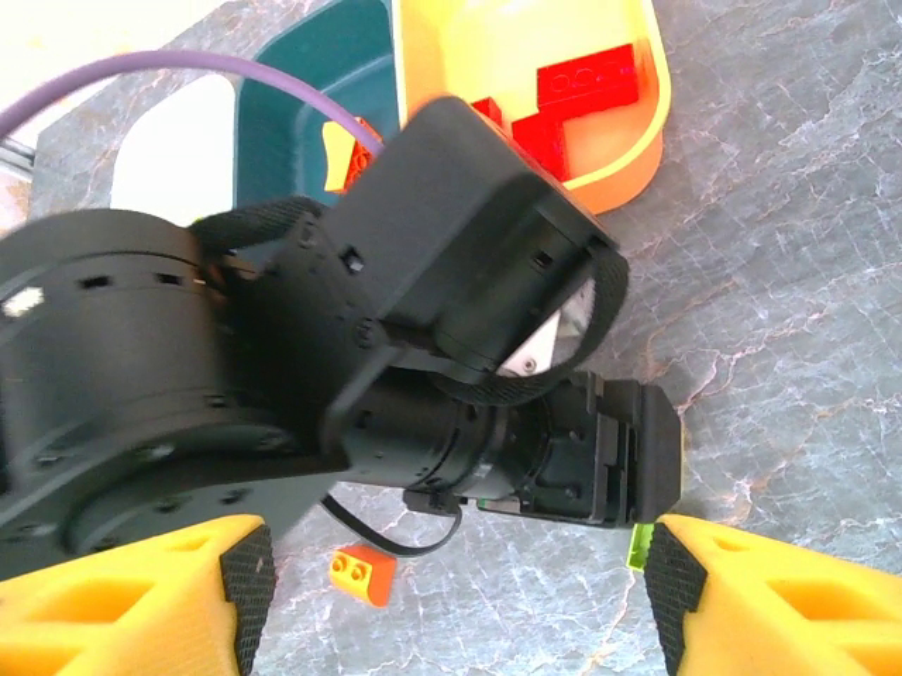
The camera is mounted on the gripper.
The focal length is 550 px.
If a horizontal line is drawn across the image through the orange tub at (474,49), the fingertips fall below it.
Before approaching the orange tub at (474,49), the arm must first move 1 cm to the right and 8 cm up.
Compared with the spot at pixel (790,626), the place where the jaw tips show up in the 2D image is higher.
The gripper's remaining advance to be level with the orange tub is 42 cm.
